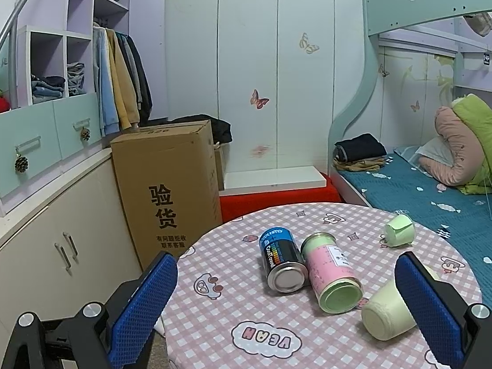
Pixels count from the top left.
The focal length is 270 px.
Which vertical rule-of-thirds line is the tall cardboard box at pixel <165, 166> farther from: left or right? right
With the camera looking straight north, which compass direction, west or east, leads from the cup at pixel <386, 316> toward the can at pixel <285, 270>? west
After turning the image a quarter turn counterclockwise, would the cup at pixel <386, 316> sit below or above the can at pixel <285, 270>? above
